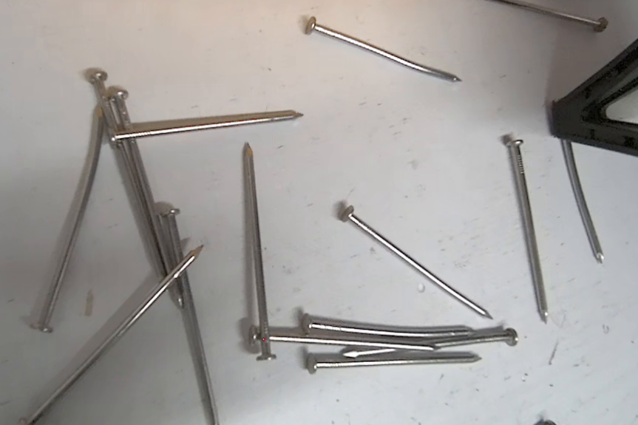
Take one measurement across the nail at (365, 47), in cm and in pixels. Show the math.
True span ≈ 6.7 cm
Edge pixels: (305, 23), (445, 80)
Apparent span = √((445 − 305)² + (80 − 23)²) = 151 px
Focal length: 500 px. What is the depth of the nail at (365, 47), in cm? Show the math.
Distance from the camera = focal length × true span / apparent span = 500 × 6.7 / 151 = 22.2 cm
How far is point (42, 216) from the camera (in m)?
0.164
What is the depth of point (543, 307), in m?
0.213
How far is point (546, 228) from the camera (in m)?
0.223
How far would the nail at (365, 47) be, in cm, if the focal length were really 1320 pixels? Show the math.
Distance from the camera = focal length × true span / apparent span = 1320 × 6.7 / 151 = 58.6 cm
